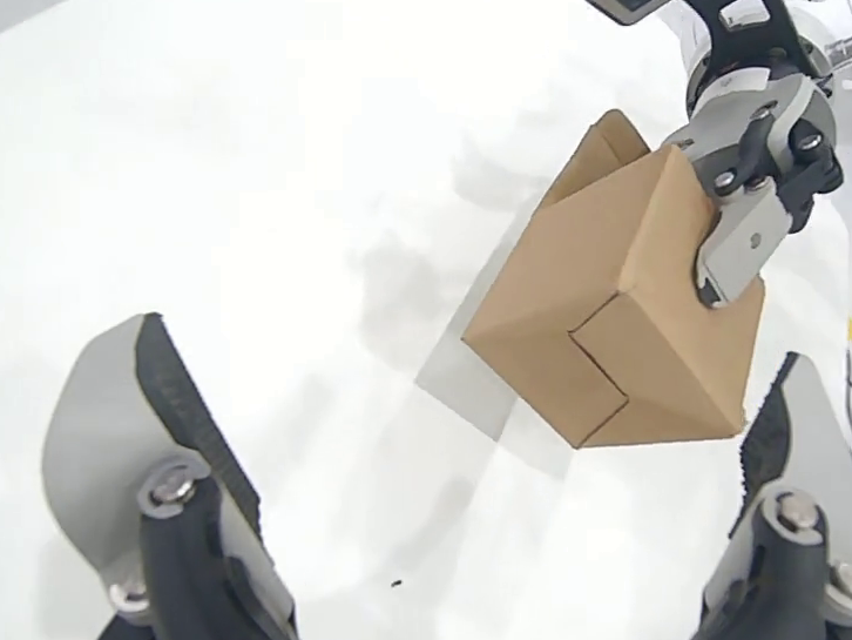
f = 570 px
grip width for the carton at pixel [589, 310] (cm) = 11
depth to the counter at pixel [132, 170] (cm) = 25
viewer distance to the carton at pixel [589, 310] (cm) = 18
